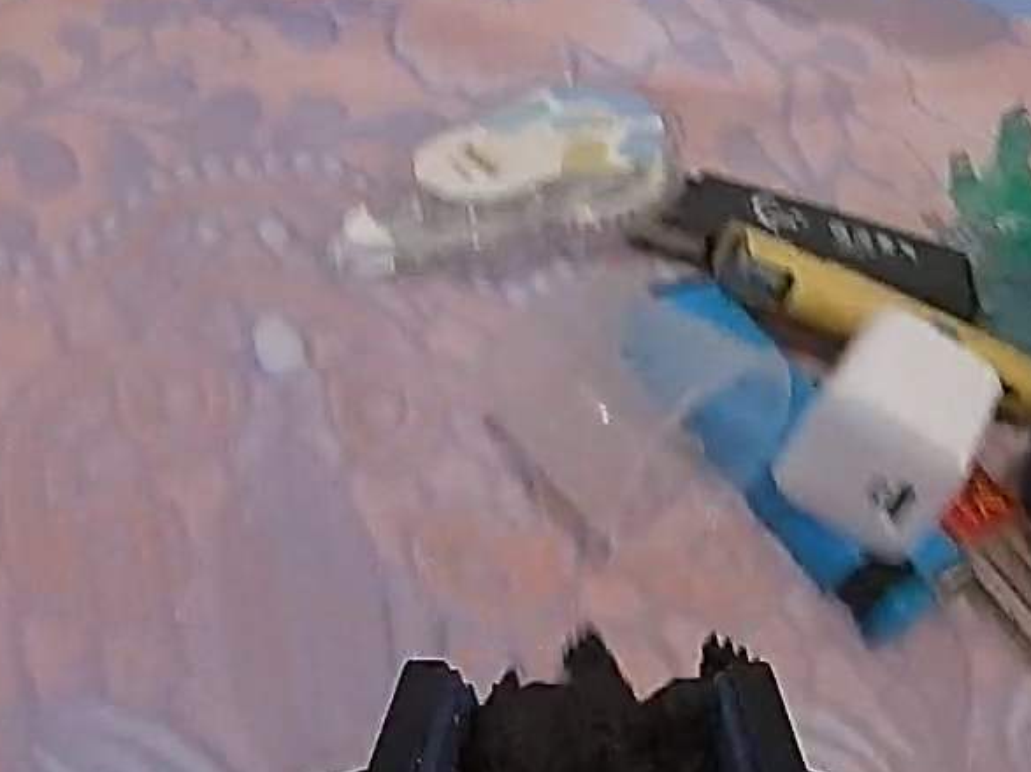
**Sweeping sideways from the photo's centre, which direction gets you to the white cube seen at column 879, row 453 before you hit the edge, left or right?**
right

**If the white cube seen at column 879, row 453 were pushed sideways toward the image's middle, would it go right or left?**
left

